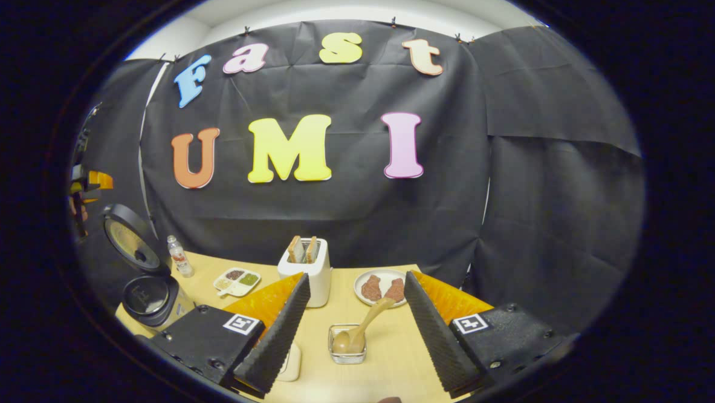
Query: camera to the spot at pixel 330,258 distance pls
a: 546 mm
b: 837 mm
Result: b
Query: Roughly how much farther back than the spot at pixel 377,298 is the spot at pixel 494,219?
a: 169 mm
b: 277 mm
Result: b
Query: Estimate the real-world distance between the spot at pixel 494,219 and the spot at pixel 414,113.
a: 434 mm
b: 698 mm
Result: b
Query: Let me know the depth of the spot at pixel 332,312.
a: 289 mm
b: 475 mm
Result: b
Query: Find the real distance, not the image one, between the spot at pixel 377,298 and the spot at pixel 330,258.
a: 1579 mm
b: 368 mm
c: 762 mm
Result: b
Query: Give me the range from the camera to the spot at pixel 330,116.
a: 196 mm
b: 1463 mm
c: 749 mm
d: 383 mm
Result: c
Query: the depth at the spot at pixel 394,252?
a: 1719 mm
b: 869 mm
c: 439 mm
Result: b
